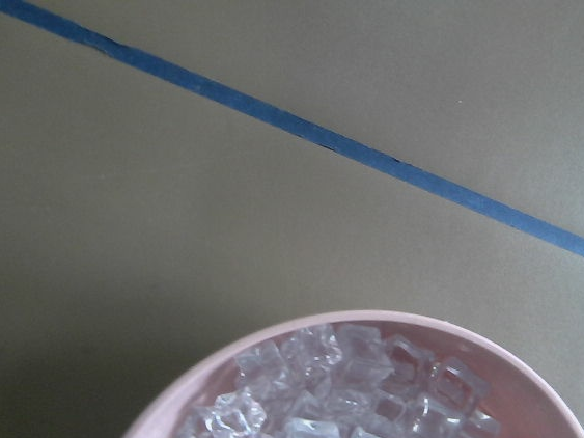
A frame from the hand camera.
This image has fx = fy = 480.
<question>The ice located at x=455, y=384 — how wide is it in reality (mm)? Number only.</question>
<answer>20</answer>
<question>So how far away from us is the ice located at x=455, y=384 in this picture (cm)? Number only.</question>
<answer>22.4</answer>
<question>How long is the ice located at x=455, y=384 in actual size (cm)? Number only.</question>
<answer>2.8</answer>
